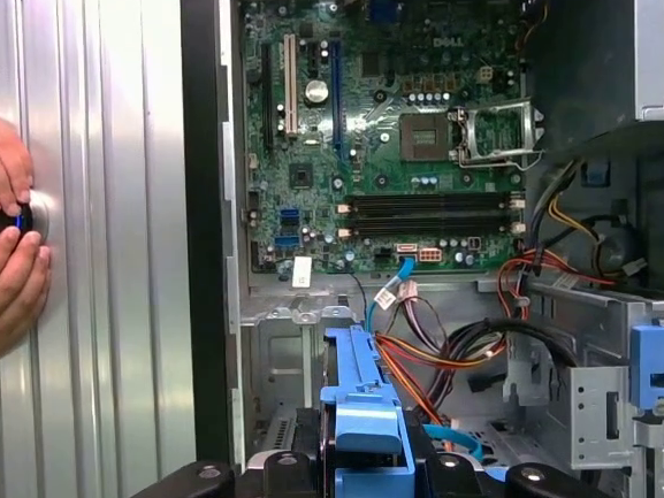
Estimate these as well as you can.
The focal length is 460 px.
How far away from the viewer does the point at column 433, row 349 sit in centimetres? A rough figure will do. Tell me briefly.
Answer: Estimated at 39 cm.
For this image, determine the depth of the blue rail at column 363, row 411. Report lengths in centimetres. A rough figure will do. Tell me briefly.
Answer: About 13 cm from the camera.
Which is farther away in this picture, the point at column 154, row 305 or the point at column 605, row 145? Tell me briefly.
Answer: The farther one is the point at column 154, row 305.
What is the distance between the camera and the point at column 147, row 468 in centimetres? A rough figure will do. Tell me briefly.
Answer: That's 43 cm.
